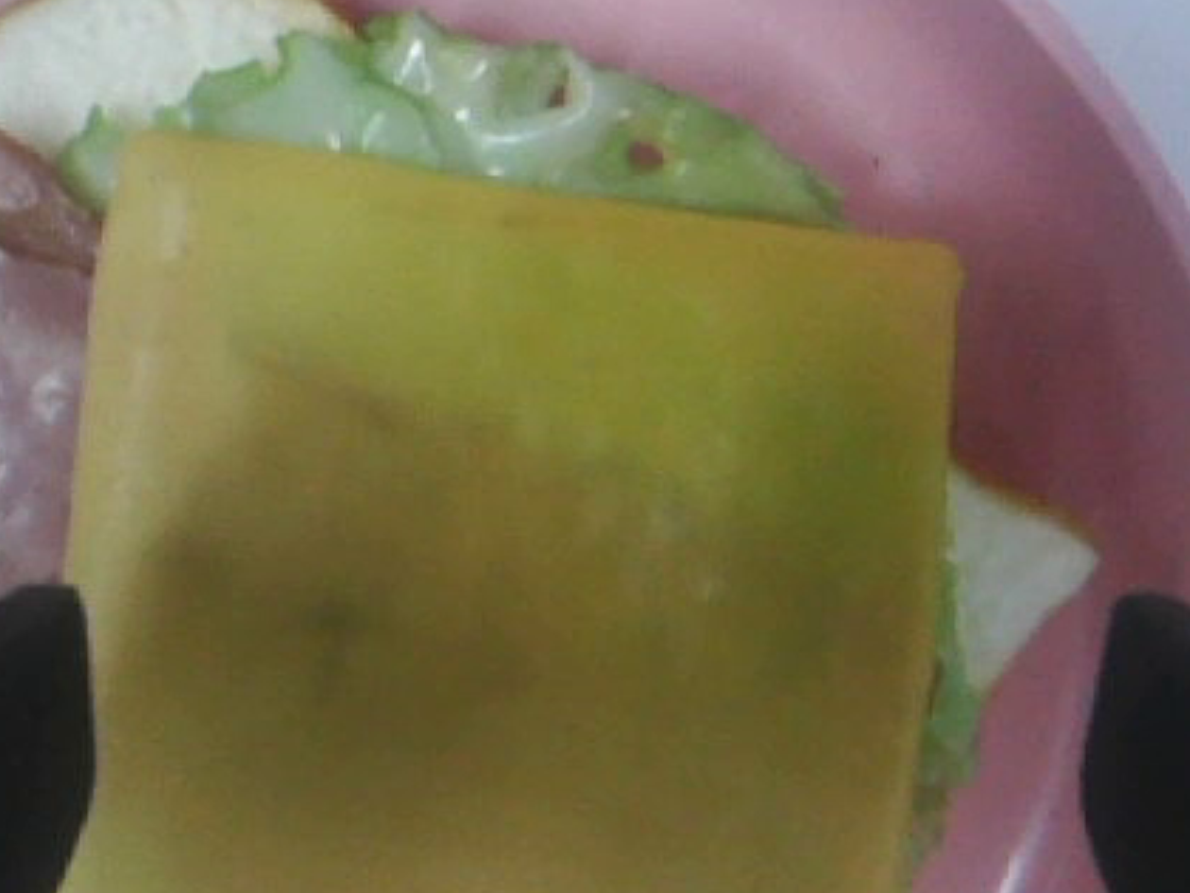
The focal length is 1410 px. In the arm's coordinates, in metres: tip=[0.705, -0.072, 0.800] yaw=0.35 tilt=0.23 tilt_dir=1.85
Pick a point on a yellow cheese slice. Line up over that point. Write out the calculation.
Yellow cheese slice: at (502, 562)
Spot straight below the gripper: (590, 627)
Offset right in the picture ≈ -0.008 m
Offset up in the picture ≈ 0.006 m
Picture right, in the arm's axes = (cos(yaw), sin(yaw)) = (cos(0.35), sin(0.35)) = (0.939, 0.343)
Picture up, in the arm's axes = (-sin(yaw), cos(yaw)) = (-0.343, 0.939)
Move = offset right · picture right + offset up · picture up = -0.008 · (0.939, 0.343) + 0.006 · (-0.343, 0.939) = (-0.010, 0.003) m
Target = tip + move = (0.705, -0.072) + (-0.010, 0.003) = (0.695, -0.069) m
Length of the move = √((-0.010)² + 0.003²) = 0.010 m
Already lined up (within 0.02 m)? 0.010 < 0.02, so yes
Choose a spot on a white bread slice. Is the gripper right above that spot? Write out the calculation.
White bread slice: at (120, 38)
Spot straight below the gripper: (590, 627)
Offset right in the picture ≈ -0.048 m
Offset up in the picture ≈ 0.057 m
Picture right, in the arm's axes = (cos(yaw), sin(yaw)) = (cos(0.35), sin(0.35)) = (0.939, 0.343)
Picture up, in the arm's axes = (-sin(yaw), cos(yaw)) = (-0.343, 0.939)
Move = offset right · picture right + offset up · picture up = -0.048 · (0.939, 0.343) + 0.057 · (-0.343, 0.939) = (-0.065, 0.037) m
Target = tip + move = (0.705, -0.072) + (-0.065, 0.037) = (0.640, -0.035) m
Length of the move = √((-0.065)² + 0.037²) = 0.075 m
Lined up (within 0.02 m)? 0.075 ≥ 0.02, so no
